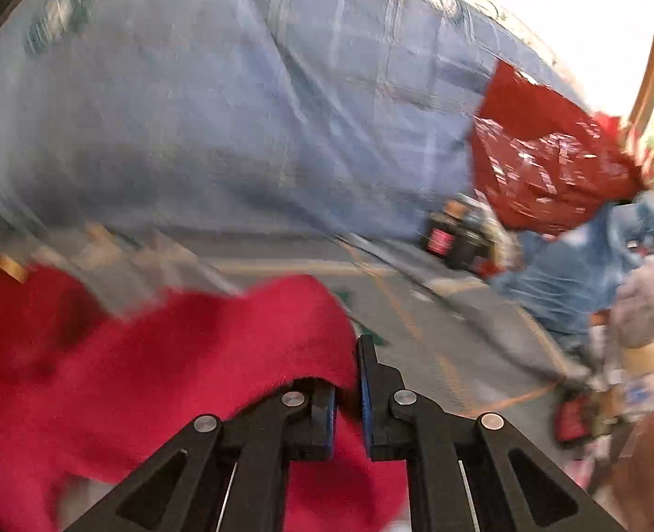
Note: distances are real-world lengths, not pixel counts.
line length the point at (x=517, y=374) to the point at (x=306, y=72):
43 centimetres
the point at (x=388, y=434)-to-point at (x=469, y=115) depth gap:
32 centimetres
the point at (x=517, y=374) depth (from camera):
24 centimetres
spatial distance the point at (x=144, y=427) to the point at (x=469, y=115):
55 centimetres
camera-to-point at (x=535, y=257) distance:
33 centimetres
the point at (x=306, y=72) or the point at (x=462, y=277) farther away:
the point at (x=462, y=277)
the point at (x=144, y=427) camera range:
10 centimetres
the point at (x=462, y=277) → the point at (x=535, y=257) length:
12 centimetres
